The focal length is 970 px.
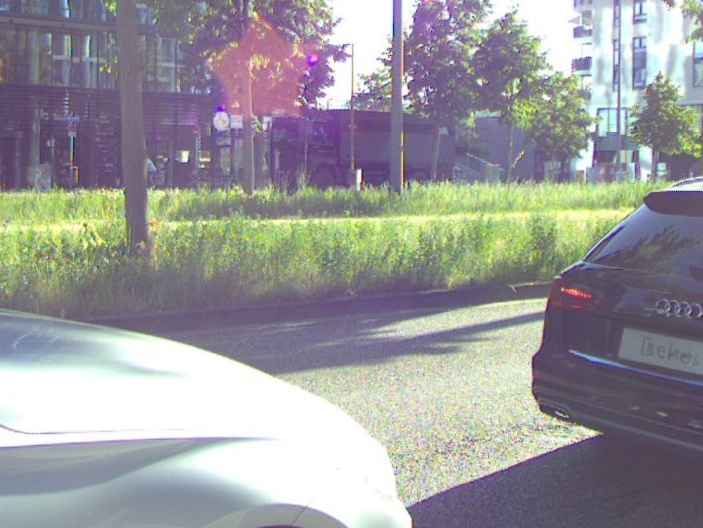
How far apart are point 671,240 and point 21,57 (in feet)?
148

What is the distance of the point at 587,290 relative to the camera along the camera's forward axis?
512 cm

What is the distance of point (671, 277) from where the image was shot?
4.80m

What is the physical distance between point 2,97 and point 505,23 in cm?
2553

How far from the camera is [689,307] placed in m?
4.65

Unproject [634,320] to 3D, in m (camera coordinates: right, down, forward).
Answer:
(1.22, 0.22, 4.84)

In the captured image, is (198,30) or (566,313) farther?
(198,30)

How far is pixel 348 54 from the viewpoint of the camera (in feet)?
142

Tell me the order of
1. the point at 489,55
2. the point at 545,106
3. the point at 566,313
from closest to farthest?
1. the point at 566,313
2. the point at 489,55
3. the point at 545,106

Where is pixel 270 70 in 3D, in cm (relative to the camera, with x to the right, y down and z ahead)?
(-299, -691, 3623)

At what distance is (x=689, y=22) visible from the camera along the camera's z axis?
16447 millimetres

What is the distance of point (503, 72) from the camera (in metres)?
30.2

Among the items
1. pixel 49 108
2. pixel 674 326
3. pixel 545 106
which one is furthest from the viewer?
pixel 545 106

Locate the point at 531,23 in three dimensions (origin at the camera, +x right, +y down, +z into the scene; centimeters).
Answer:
(520, -690, 3026)

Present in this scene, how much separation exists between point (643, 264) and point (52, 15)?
44.6 metres

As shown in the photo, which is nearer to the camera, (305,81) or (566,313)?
(566,313)

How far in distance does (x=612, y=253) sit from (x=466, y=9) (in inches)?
1654

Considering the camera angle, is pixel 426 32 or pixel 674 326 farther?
pixel 426 32

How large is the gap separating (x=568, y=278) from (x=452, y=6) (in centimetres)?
4133

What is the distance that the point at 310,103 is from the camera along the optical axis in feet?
134

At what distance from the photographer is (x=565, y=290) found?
522cm

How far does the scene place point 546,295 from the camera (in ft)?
16.5

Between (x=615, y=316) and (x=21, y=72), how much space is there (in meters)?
45.1
